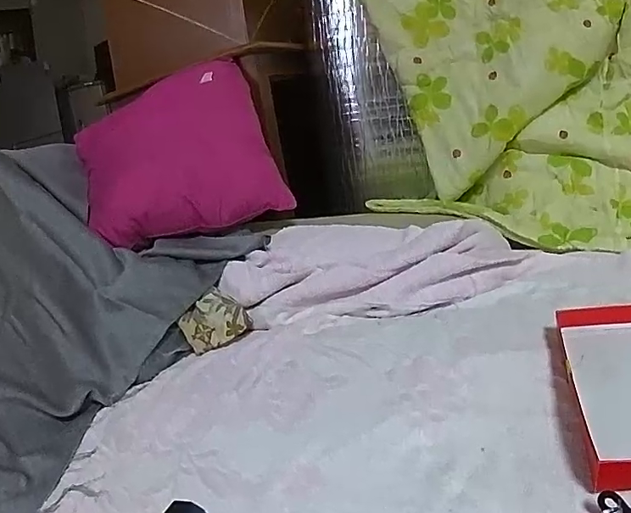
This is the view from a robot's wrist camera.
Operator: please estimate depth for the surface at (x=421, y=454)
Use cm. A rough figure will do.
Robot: Approx. 43 cm
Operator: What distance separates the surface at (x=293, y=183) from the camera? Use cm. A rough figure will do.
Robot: Approx. 120 cm
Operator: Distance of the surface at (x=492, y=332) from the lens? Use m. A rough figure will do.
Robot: Approx. 0.60 m
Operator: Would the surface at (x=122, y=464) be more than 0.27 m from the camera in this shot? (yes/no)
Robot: Yes
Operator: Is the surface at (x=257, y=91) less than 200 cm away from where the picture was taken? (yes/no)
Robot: Yes
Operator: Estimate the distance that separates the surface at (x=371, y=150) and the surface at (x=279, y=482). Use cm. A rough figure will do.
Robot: Approx. 95 cm
